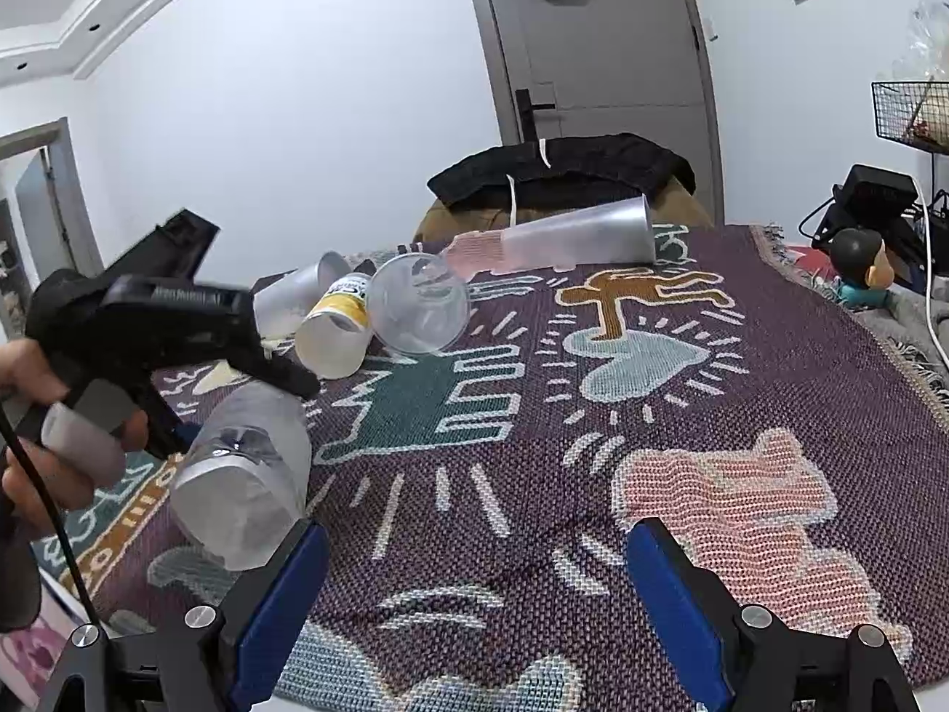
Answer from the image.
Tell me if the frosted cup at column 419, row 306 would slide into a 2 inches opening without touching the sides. No
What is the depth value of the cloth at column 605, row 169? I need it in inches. 26.6 inches
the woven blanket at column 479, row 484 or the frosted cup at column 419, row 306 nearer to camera The woven blanket
